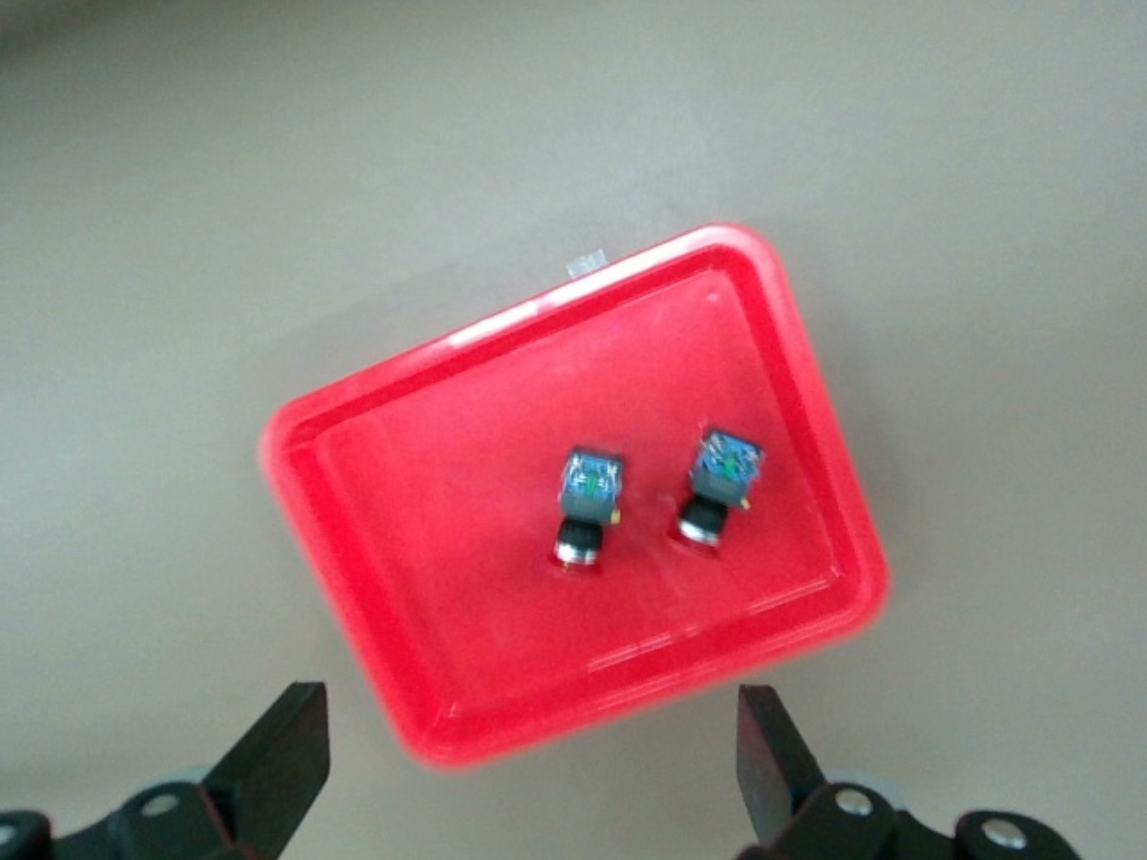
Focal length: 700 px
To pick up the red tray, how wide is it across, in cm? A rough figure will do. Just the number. 34
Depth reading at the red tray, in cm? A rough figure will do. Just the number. 46
